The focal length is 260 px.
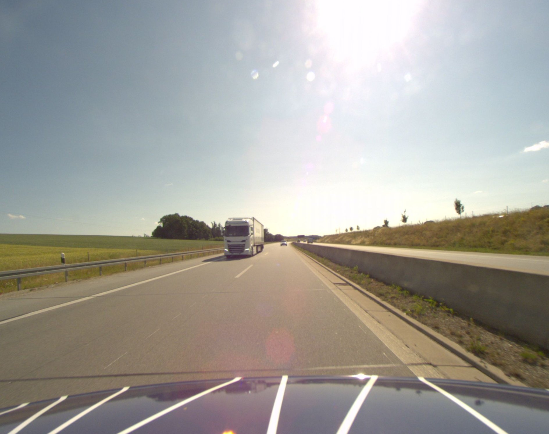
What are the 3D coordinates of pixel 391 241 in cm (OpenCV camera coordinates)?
(2075, 442, 4565)

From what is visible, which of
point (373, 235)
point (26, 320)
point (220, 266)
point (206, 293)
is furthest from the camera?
point (373, 235)

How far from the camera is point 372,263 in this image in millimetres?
9355

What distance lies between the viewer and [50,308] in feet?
23.9

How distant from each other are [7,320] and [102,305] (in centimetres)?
182

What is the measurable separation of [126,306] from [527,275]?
1262cm

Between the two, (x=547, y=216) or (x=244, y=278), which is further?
(x=547, y=216)

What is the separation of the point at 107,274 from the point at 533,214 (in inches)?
1349

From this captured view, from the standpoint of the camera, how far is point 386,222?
73568 mm

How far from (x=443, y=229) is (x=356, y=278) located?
3123cm

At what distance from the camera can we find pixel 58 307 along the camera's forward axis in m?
7.38

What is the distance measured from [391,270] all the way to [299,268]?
755 centimetres

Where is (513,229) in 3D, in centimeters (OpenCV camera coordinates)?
(2174, 115, 2317)

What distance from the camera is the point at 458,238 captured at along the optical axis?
2792 cm

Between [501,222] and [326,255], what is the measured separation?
2014 cm

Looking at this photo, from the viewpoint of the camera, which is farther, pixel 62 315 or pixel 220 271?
pixel 220 271

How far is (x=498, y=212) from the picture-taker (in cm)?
2908

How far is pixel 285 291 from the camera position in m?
8.34

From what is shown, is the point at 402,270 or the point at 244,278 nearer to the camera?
the point at 402,270

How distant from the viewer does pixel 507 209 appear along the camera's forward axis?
2730 cm

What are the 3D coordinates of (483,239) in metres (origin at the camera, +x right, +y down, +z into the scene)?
(20.65, 2.26, 25.14)

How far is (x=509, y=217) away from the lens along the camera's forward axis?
2559 cm

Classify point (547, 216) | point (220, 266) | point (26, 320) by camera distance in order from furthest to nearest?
point (547, 216), point (220, 266), point (26, 320)
